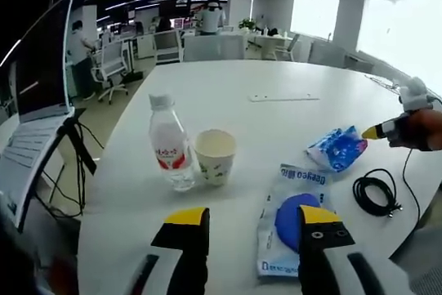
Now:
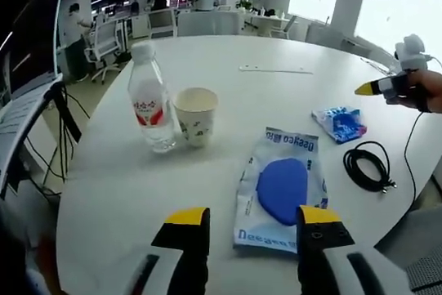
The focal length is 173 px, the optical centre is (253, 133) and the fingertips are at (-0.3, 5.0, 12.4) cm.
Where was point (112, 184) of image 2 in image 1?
[134, 220]
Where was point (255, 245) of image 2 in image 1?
[277, 274]
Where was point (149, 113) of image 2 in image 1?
[171, 158]
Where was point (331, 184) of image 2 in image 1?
[341, 213]
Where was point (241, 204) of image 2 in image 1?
[262, 239]
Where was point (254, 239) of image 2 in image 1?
[276, 269]
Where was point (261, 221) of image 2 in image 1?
[281, 253]
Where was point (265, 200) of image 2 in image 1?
[284, 234]
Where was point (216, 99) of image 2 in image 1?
[234, 142]
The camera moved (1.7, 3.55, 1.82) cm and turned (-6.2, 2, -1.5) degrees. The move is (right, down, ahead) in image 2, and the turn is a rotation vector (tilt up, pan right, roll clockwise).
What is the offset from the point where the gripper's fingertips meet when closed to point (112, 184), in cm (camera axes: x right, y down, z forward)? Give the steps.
Same point in image 1: (134, 220)
Lens distortion: too large to triangulate
Estimated depth: about 19.5 cm
Right of the camera: about -22.3 cm
Down from the camera: about 8.0 cm
Offset = (right, down, depth) - fingertips = (-22.3, 8.0, 19.5) - (-0.3, 5.0, 12.4) = (-22.0, 3.0, 7.1) cm
If I closed now, would that point be between the fingertips? no
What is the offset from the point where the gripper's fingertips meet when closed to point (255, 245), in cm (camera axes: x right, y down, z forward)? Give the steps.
Same point in image 1: (277, 274)
Lens distortion: too large to triangulate
Estimated depth: about 15.9 cm
Right of the camera: about 0.2 cm
Down from the camera: about 12.1 cm
Offset = (right, down, depth) - fingertips = (0.2, 12.1, 15.9) - (-0.3, 5.0, 12.4) = (0.5, 7.1, 3.5) cm
If I closed now, would that point be between the fingertips? no
